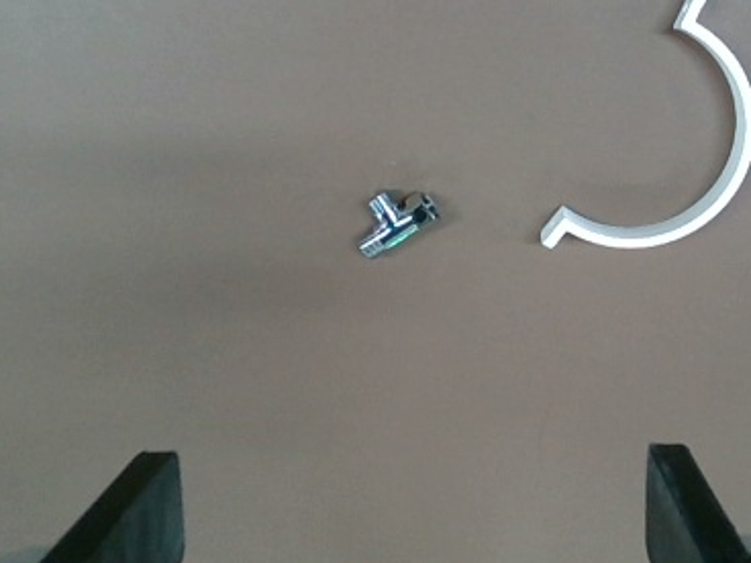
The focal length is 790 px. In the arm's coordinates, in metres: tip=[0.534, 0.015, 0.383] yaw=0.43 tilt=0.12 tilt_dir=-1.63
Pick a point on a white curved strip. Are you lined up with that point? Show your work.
White curved strip: at (698, 215)
Spot straight below the gripper: (484, 149)
Gap right in the image ≈ 0.144 m
Gap up in the image ≈ -0.045 m
Image right, in the arm's axes = (cos(yaw), sin(yaw)) = (cos(0.43), sin(0.43)) = (0.909, 0.417)
Image up, in the arm's axes = (-sin(yaw), cos(yaw)) = (-0.417, 0.909)
Move = gap right × image right + gap up × image up = 0.144 × (0.909, 0.417) + (-0.045) × (-0.417, 0.909) = (0.150, 0.019) m
Goal = tip + move = (0.534, 0.015) + (0.150, 0.019) = (0.684, 0.034) m
Distance to move = √(0.150² + 0.019²) = 0.151 m
Lined up (within 0.02 m)? 0.151 ≥ 0.02, so no
